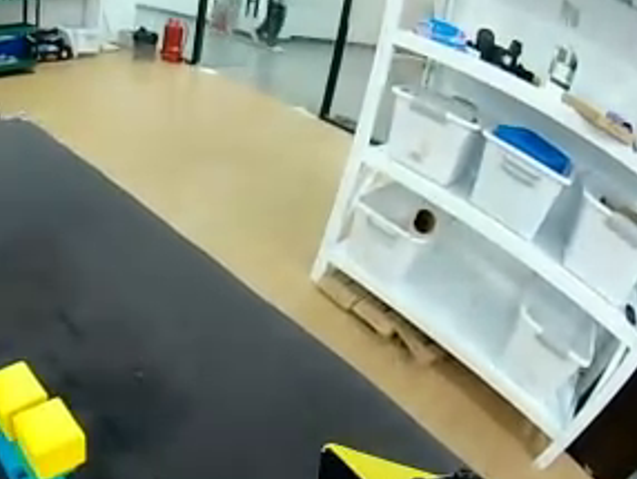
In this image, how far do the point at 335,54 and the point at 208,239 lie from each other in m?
2.09

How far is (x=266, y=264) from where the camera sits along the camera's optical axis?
70.44 inches

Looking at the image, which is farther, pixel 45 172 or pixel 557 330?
pixel 557 330

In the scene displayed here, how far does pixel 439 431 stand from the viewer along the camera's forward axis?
133.7 centimetres

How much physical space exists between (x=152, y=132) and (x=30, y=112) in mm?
854

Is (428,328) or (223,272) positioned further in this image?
(428,328)

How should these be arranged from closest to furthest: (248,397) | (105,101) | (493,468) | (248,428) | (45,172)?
(248,428) → (248,397) → (45,172) → (493,468) → (105,101)

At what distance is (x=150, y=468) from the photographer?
28.8cm

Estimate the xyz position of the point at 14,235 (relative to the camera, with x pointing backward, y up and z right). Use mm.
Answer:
(-449, 11, -336)

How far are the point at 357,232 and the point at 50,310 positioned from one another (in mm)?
1355

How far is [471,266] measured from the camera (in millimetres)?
1906

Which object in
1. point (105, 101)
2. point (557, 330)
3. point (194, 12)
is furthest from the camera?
point (194, 12)

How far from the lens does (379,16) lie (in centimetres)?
302.0

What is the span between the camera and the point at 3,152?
23.58 inches

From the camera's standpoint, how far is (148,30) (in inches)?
161.05

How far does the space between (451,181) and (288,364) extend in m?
1.17

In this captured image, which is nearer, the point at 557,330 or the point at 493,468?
the point at 493,468

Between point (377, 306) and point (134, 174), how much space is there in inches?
50.37

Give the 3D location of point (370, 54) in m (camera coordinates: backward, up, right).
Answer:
(-3.200, 1.304, 0.444)

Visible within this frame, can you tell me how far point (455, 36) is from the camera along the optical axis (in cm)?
129.9

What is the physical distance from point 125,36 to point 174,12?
0.61 m

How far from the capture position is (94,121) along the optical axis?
8.306 feet

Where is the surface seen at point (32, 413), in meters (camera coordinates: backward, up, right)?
(-0.203, -0.093, -0.148)
